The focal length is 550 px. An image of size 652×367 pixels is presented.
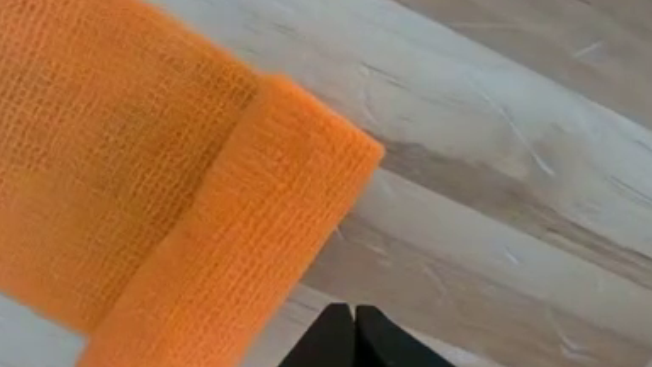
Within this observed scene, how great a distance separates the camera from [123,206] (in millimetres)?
165

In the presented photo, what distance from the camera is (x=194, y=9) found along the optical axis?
156 mm

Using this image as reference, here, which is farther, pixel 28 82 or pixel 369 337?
pixel 28 82

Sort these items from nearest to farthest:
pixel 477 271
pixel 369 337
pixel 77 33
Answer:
1. pixel 369 337
2. pixel 77 33
3. pixel 477 271

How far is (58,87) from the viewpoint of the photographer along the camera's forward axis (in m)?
0.157

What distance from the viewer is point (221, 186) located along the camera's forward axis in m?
0.143

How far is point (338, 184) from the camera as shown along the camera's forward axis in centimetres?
14.2

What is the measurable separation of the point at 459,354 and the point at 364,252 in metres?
0.049

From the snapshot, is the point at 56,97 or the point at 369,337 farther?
the point at 56,97

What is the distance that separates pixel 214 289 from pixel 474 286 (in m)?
0.085

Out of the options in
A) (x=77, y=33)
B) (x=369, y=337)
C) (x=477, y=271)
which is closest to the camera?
(x=369, y=337)

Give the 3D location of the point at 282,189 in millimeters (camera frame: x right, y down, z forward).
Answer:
(-11, 2, 141)

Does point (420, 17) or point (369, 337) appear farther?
point (420, 17)

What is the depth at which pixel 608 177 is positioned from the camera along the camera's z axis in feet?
0.568

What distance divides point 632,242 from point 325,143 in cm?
10.9

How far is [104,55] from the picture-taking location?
0.511 feet

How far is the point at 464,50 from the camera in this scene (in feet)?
0.535

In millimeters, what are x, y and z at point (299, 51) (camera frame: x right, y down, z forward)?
(-8, -37, 160)

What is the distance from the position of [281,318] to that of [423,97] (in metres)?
0.082

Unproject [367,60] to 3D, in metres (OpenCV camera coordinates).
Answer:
(0.012, -0.035, 0.162)

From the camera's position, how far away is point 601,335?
184mm

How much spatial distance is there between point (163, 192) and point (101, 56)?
0.042 meters

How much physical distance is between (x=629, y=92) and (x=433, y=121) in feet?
0.191
